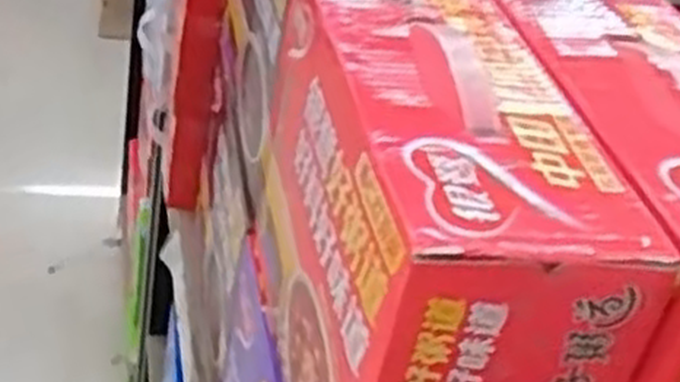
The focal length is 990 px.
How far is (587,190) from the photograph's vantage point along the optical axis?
0.429 metres

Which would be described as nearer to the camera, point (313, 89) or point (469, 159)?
point (469, 159)

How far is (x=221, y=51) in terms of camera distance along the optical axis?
947 millimetres

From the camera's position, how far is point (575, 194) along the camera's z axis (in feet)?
1.396

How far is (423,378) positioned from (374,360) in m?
0.022

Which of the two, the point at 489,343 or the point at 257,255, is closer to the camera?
the point at 489,343

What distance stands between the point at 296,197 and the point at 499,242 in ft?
0.620

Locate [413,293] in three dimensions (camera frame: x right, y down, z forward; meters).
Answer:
(0.027, 0.039, 0.381)

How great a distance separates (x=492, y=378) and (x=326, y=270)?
4.35 inches

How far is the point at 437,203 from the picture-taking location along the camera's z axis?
396 millimetres

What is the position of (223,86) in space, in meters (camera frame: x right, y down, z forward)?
(-0.108, -0.097, 0.914)

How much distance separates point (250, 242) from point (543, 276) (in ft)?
1.141

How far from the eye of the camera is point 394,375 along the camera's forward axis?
15.95 inches

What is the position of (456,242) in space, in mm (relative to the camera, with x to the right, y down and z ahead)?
(43, 19, 382)

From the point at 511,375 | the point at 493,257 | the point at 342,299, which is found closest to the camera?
the point at 493,257

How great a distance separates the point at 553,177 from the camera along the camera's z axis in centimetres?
43.4

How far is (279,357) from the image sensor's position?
58.9 centimetres

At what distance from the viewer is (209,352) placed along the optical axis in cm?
85.8

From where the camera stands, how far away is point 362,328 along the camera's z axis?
42.4cm

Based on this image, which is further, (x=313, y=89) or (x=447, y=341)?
(x=313, y=89)

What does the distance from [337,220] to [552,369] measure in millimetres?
117

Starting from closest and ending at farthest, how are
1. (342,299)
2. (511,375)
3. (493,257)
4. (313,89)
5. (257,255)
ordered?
(493,257) → (511,375) → (342,299) → (313,89) → (257,255)

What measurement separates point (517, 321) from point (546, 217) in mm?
42
